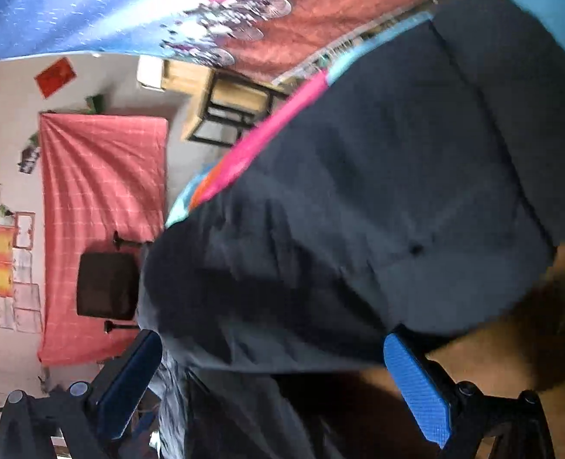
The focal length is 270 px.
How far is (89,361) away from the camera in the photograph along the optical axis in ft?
4.86

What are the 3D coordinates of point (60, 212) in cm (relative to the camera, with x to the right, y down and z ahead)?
(-162.2, -17.4, 144.5)

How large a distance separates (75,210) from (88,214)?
118 mm

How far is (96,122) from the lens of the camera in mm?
1546

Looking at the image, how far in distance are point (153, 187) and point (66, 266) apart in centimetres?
92.3

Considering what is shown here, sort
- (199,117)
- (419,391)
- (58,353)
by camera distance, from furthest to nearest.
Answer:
1. (58,353)
2. (199,117)
3. (419,391)

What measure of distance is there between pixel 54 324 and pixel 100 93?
184.8cm

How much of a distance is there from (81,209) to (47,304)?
78.6 cm

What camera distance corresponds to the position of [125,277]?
1.60 metres

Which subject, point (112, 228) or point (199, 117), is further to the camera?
point (112, 228)

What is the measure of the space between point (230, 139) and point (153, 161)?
0.62m

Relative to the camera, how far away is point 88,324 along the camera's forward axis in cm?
152.4

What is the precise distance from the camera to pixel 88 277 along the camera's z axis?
4.864 feet

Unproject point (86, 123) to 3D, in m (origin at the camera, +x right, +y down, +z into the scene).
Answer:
(-1.477, -0.868, 1.510)

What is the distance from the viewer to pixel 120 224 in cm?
171.3

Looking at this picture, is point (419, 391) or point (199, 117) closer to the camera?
point (419, 391)

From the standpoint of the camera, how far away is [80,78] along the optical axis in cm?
142.4

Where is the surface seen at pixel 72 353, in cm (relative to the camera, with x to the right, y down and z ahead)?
(-164.9, 92.2, 141.3)

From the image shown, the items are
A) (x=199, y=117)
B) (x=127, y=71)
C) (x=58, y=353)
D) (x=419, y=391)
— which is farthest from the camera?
(x=127, y=71)

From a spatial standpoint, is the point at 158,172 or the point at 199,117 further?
the point at 158,172

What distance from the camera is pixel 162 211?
1.90 meters

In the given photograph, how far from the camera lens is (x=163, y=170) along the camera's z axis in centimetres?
188.7

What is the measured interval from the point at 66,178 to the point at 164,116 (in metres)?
0.92
